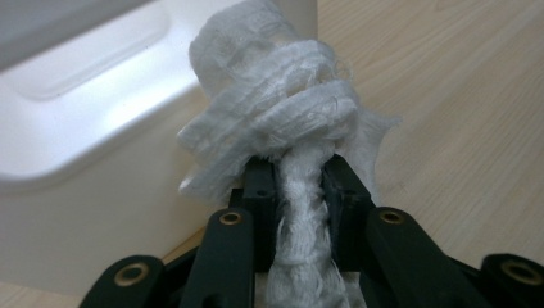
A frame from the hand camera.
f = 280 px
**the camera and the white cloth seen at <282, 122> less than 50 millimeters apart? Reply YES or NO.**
NO

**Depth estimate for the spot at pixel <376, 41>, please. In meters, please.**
approx. 0.234 meters

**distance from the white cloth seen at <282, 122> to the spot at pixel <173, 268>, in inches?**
approx. 2.0 inches

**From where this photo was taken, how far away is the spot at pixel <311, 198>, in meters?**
approx. 0.086 meters

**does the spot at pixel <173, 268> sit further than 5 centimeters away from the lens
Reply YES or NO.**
YES

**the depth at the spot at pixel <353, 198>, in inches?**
approx. 2.9 inches

